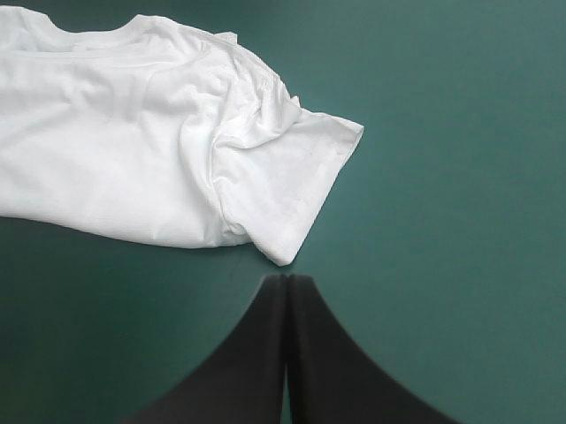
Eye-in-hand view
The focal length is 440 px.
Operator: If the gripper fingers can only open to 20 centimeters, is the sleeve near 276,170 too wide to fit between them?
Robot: no
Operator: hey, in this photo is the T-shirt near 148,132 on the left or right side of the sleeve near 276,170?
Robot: left
